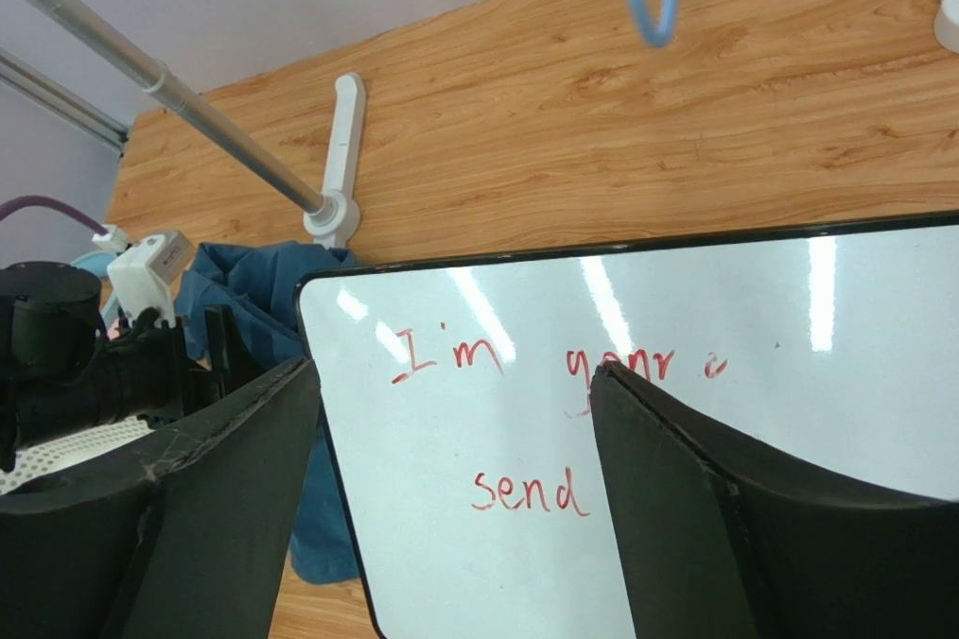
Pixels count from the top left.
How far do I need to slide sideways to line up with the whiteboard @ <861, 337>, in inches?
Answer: Close to 7.1 inches right.
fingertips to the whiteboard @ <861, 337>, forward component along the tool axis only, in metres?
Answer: The whiteboard @ <861, 337>: 0.074 metres.
